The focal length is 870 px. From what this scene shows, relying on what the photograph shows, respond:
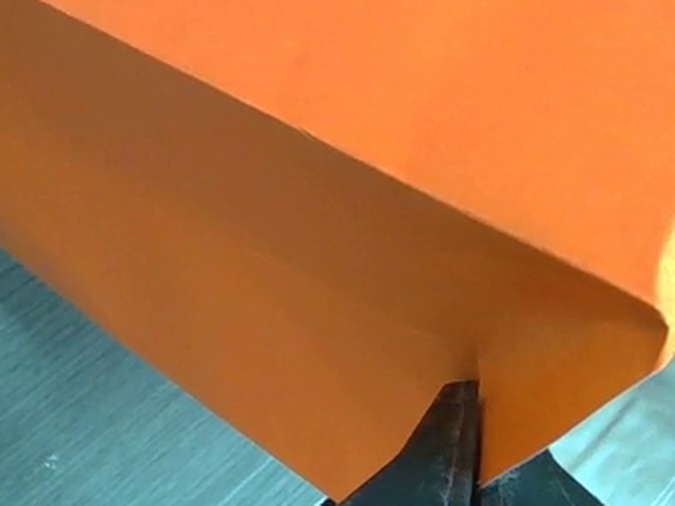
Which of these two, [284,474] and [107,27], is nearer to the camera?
[107,27]

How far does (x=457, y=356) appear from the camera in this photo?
0.396 feet

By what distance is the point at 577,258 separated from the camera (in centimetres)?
9.0

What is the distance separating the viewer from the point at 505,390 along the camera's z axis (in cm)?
11.5

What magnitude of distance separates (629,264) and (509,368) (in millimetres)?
28

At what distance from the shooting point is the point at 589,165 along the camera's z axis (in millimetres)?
95

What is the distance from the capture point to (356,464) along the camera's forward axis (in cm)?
18.0

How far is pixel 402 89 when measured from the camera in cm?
10.8

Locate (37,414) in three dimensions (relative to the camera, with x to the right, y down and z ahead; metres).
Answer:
(-0.102, 0.057, 0.321)

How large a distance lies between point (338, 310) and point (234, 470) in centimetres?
22.5

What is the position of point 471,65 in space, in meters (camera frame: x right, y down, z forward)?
(0.017, -0.023, 0.106)

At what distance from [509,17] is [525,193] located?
25 millimetres

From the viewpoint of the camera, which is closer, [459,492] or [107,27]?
[459,492]

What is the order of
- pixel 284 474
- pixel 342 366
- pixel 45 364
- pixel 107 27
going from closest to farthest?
1. pixel 107 27
2. pixel 342 366
3. pixel 45 364
4. pixel 284 474

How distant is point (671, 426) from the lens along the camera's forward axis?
43.9 centimetres

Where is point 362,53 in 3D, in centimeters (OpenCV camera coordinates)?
(0.4, -2.5, 11.3)

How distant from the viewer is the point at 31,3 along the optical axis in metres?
0.142

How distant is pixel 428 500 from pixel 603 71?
53 millimetres

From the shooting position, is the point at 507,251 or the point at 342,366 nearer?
the point at 507,251

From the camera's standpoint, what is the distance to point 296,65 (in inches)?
4.55

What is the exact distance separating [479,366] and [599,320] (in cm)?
2.8

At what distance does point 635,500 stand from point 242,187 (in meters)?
0.365

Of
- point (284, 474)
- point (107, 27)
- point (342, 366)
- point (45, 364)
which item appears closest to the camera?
point (107, 27)
